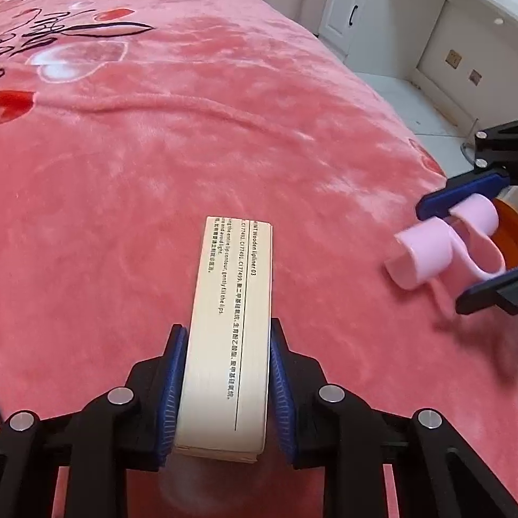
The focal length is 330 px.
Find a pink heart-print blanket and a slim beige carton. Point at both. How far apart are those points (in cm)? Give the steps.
Pink heart-print blanket: pixel (97, 168), depth ≈ 16.7 cm
Slim beige carton: pixel (229, 344), depth ≈ 10.3 cm
Difference in the image plane ≈ 10.4 cm
Depth difference = 16.7 - 10.3 = 6.4 cm
Distance = sqrt(difference in the image plane^2 + depth difference^2) = sqrt(10.4^2 + 6.4^2) = 12.2 cm
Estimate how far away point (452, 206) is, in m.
0.14
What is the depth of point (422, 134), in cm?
118.6
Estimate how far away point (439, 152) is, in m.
1.14
